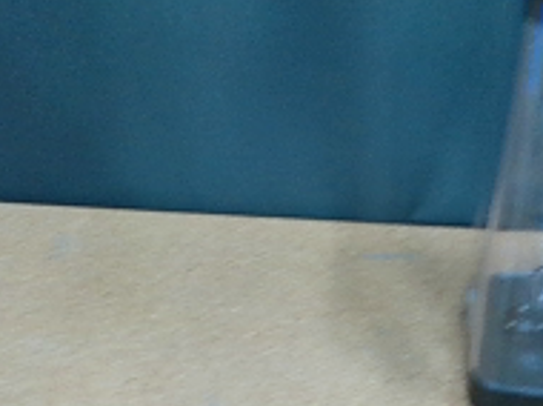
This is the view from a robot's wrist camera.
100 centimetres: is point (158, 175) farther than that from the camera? No.
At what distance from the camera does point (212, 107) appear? 71.0 centimetres.
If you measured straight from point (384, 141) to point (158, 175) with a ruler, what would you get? I get 19.3 centimetres.
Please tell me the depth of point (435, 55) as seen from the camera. Estimated at 66.7 centimetres.
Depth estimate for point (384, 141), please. 70.9 centimetres or so.
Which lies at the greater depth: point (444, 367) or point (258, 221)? Point (258, 221), by depth.
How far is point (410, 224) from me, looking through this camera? Point (410, 224) sits about 74.1 centimetres away.
